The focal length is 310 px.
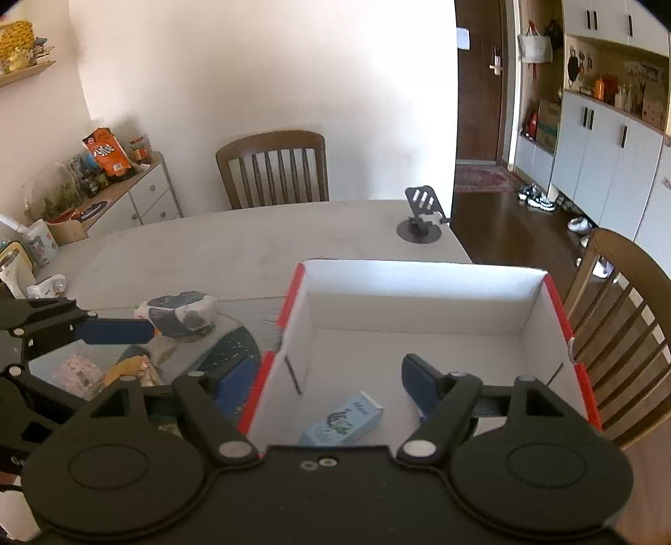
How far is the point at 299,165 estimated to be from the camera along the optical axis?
47.01 inches

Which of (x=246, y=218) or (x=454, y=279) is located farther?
(x=246, y=218)

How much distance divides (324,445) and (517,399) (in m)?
0.22

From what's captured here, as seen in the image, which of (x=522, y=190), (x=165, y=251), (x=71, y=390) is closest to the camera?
(x=71, y=390)

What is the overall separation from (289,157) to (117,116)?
2.745ft

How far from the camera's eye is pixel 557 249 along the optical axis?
5.282ft

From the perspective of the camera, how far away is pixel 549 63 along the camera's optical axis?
1.55 m

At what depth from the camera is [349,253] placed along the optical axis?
511 millimetres

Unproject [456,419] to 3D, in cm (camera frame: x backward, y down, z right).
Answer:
(-6.8, 3.3, 3.1)

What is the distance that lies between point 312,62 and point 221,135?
1.542ft

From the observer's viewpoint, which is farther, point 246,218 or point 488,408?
point 246,218

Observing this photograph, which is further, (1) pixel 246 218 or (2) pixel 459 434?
(1) pixel 246 218

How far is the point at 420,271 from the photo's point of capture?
0.31 m

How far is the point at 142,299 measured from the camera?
0.48 meters

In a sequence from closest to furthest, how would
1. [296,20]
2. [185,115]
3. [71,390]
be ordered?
1. [71,390]
2. [296,20]
3. [185,115]

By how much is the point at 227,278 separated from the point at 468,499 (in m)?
0.50

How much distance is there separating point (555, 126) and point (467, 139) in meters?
0.94

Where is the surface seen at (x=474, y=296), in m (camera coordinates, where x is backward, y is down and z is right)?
(-0.319, 0.010, 0.161)

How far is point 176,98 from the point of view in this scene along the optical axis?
3.239 feet

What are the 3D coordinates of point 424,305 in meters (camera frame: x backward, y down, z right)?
(-0.341, 0.020, 0.107)

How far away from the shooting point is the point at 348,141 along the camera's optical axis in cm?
115.9

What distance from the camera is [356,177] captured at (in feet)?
4.16

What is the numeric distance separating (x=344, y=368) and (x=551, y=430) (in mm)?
300
